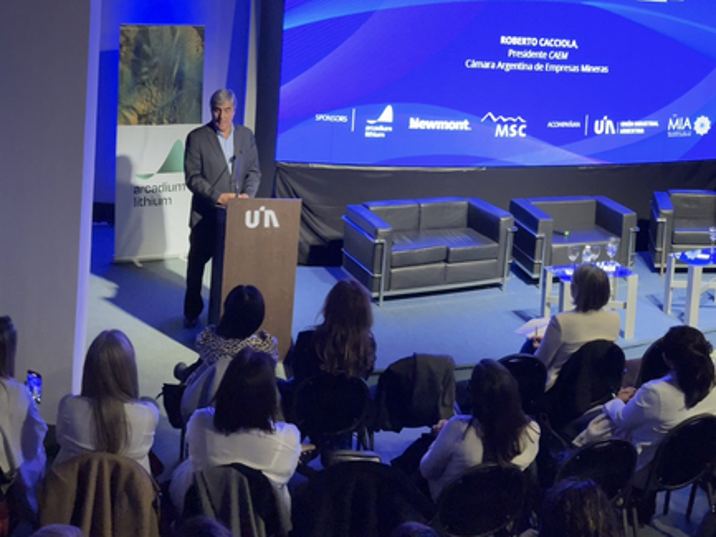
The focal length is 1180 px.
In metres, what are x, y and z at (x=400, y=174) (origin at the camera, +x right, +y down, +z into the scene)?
(0.37, -0.80, 10.00)

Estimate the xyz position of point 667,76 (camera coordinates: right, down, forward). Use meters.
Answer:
(2.83, -1.75, 10.76)

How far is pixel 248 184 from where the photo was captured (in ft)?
24.9

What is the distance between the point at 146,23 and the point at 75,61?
12.3ft

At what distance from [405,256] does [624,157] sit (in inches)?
121

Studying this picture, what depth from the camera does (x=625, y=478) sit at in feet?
15.5

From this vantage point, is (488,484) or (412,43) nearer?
(488,484)

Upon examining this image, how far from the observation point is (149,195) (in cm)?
918

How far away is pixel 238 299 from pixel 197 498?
4.44 feet

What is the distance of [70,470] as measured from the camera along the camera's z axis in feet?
13.0

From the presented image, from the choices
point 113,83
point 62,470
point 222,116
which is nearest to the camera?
point 62,470

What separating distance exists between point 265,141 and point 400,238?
1.47 meters

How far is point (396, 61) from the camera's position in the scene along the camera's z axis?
31.7ft

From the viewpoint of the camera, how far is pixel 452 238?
9214 millimetres

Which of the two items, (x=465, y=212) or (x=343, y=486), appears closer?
(x=343, y=486)

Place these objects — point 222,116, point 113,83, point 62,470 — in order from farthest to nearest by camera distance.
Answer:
point 113,83, point 222,116, point 62,470

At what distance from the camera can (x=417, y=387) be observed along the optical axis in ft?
17.7

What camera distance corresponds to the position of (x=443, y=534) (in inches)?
176

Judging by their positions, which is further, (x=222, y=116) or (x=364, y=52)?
(x=364, y=52)

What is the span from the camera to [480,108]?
33.1ft

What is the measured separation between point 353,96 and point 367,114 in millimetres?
214

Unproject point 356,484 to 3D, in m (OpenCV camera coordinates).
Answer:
(-0.01, 0.74, 4.05)

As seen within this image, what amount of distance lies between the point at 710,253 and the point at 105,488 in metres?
5.88
